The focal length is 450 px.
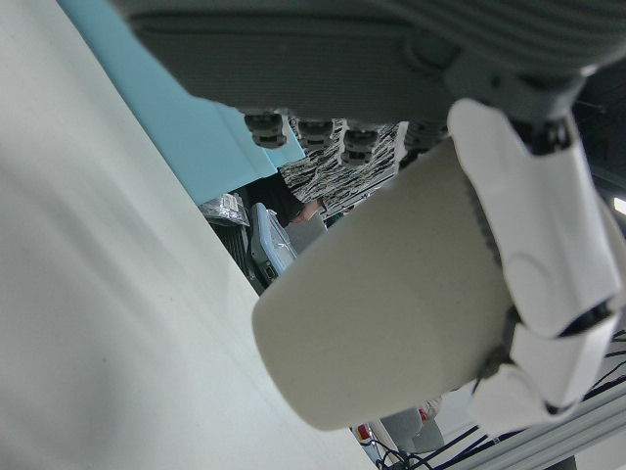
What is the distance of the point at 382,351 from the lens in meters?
0.122

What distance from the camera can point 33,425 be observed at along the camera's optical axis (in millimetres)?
150

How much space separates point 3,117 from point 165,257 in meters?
0.132

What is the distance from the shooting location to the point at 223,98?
8.9cm

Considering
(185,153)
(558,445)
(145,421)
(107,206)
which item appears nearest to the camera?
(145,421)

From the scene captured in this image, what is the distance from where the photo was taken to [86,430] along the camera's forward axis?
6.73 inches

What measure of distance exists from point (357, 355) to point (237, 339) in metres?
0.266

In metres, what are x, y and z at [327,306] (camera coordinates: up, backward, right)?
(-0.021, -0.126, 0.004)

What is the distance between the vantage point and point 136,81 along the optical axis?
1.315 feet

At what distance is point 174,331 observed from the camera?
27.7 centimetres

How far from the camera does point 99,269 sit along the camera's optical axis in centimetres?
23.3

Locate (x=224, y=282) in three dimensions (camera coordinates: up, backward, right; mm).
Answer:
(-45, -415, -83)

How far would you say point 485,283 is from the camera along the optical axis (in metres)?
0.109

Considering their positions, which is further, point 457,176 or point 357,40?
point 457,176

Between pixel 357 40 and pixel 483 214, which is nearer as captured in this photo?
pixel 357 40

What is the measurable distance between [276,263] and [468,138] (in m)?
0.567

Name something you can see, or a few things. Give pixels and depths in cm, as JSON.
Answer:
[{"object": "cup wall", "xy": [391, 295], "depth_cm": 11.7}]

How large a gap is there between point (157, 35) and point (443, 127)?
8.1 cm
